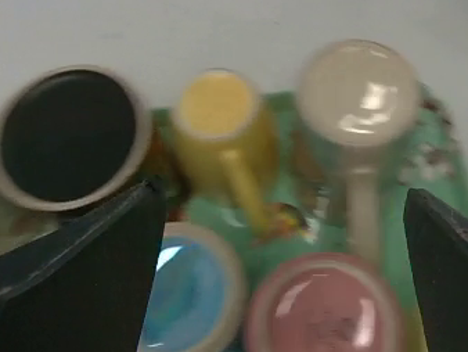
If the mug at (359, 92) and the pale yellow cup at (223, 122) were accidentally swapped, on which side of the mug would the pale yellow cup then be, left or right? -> right
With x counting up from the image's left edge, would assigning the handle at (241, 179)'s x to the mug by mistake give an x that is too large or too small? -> too small
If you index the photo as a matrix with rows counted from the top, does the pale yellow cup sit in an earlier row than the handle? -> yes
